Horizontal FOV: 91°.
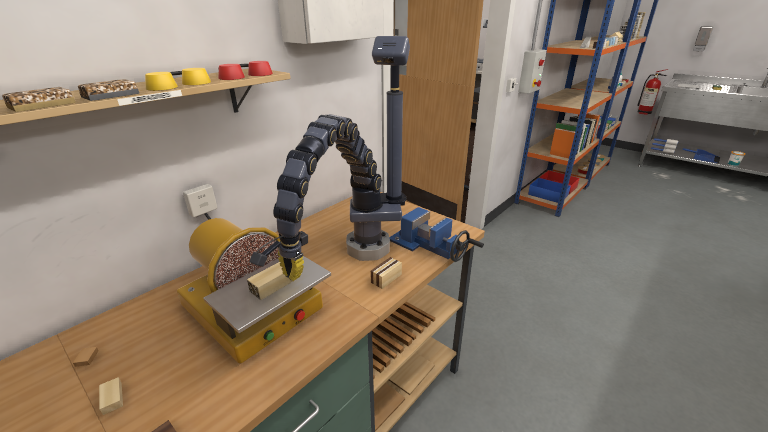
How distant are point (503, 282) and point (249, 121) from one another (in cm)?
196.8

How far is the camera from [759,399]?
1804 mm

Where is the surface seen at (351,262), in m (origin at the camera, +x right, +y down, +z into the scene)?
(-0.116, 0.165, 1.342)

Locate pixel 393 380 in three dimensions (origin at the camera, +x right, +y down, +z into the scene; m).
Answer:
(0.043, 0.746, 1.712)

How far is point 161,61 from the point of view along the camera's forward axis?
3.444ft

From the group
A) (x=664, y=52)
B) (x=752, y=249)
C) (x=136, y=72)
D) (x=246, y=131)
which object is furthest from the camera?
(x=664, y=52)

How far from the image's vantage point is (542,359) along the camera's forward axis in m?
2.02

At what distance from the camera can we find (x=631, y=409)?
1764mm

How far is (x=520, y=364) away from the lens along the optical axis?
1989mm

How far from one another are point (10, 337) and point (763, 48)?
592.6 centimetres

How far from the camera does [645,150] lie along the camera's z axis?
4291 millimetres

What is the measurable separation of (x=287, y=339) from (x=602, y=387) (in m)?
1.66

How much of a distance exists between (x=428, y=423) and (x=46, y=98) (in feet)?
5.75

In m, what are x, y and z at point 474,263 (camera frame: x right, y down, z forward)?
(0.664, 0.349, 2.771)

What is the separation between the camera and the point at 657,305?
2371 mm

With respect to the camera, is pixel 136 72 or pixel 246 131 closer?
pixel 136 72

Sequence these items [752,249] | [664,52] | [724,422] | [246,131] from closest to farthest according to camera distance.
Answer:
[246,131], [724,422], [752,249], [664,52]

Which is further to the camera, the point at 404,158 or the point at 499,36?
the point at 404,158

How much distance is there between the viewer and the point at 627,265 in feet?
8.98

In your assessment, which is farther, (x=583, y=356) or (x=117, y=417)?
(x=583, y=356)

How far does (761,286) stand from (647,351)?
1212mm

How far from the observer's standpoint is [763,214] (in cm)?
338.3

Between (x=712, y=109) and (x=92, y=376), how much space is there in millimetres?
5121
